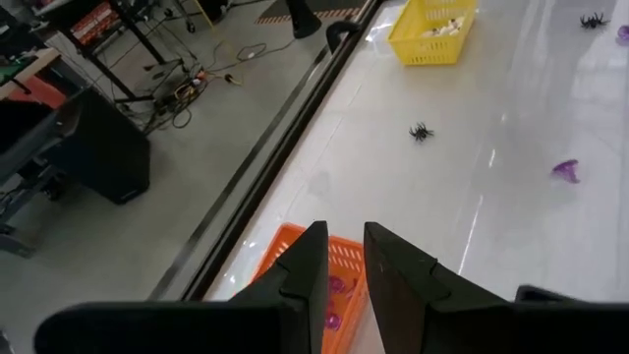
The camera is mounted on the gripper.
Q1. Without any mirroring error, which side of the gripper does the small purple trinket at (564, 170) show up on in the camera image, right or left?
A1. Right

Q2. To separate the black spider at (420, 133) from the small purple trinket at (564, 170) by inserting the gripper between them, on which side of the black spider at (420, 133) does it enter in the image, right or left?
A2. Right

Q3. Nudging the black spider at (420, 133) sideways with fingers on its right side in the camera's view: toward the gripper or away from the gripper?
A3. Toward the gripper

